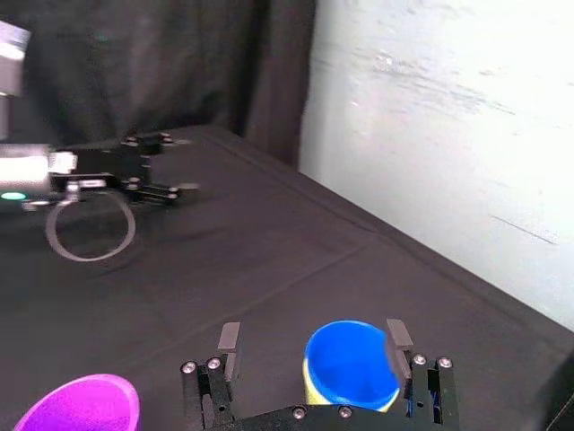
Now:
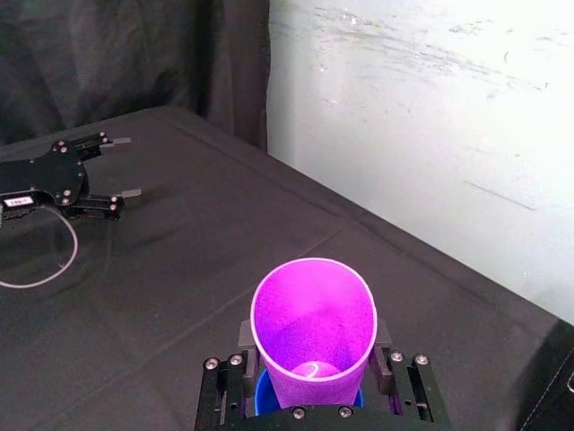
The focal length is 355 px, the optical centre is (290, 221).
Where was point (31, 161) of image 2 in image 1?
[103, 150]
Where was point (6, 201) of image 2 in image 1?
[82, 182]
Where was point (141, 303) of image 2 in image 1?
[183, 288]
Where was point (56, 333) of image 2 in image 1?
[105, 306]
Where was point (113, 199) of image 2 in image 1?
[173, 189]
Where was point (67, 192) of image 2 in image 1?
[134, 179]
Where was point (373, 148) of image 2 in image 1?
[399, 178]
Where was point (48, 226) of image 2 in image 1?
[102, 216]
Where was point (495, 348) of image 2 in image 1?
[520, 359]
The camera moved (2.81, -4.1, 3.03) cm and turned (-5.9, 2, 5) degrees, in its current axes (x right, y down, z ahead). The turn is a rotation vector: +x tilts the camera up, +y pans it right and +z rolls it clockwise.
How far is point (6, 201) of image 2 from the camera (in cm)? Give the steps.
Match in image 1: (82, 182)
Lens distortion: small
Without the rotation = (82, 182) rotated by (5.9, -2, -5) degrees = (57, 163)
Parallax in x = 57 - 6 = 51 px
Pixels from centre = 57 - 290 = -233 px
Depth = (focal length * move right - pixels from centre * move ahead) / parallax = (355 * 2.81 - (-233) * 3.03) / 51 = (997.55 - (-705.99)) / 51 = 1703.54 / 51 = 33.4 cm
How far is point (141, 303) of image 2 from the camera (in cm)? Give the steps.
Match in image 1: (183, 288)
Lens distortion: small
Without the rotation = (183, 288) rotated by (5.9, -2, -5) degrees = (176, 261)
Parallax in y = 261 - 303 = -42 px
Pixels from centre = 261 - 221 = 40 px
Depth = (focal length * move down - pixels from centre * move ahead) / parallax = (355 * (-4.1) - 40 * 3.03) / (-42) = (-1455.5 - 121.2) / (-42) = -1576.7 / (-42) = 37.5 cm
